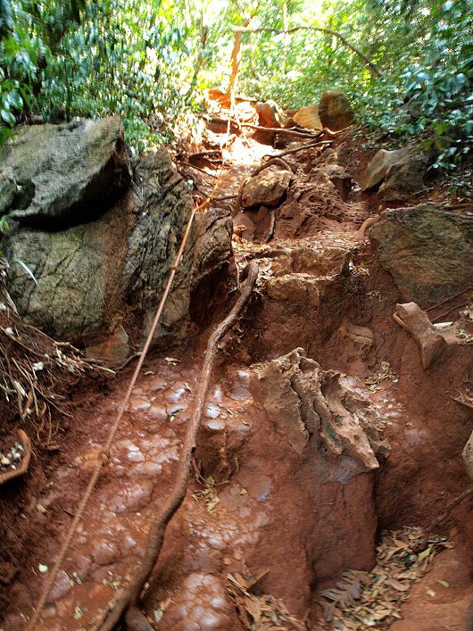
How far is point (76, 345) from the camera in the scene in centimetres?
301

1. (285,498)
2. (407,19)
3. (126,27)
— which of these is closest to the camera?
(285,498)

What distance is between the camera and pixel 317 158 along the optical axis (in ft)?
23.2

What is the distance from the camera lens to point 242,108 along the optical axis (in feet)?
33.1

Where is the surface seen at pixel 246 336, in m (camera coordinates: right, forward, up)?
(0.09, 3.63, -0.19)

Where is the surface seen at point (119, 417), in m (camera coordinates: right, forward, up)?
(-0.57, 1.98, -0.50)

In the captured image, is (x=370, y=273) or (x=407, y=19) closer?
(x=370, y=273)

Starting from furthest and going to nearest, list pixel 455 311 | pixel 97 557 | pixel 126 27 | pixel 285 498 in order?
pixel 126 27, pixel 455 311, pixel 285 498, pixel 97 557

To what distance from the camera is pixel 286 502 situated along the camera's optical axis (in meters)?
2.48

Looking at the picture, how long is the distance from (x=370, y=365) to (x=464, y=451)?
4.12ft

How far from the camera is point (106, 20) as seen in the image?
13.4ft

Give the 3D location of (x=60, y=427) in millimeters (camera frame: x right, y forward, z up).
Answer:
(-1112, 2561, -709)

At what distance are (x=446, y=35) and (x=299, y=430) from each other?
4030 mm

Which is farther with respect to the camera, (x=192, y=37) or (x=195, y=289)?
(x=192, y=37)

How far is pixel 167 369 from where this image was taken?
3.22 metres

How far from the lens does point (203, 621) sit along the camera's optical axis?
188 cm

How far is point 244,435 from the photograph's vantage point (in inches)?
107

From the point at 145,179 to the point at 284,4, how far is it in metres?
7.74

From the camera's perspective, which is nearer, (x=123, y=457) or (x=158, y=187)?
(x=123, y=457)

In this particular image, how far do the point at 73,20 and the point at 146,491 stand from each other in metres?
3.92

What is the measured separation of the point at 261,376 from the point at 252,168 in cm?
597

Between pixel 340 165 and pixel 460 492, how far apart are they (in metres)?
5.13

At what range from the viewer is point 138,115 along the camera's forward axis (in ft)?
18.3
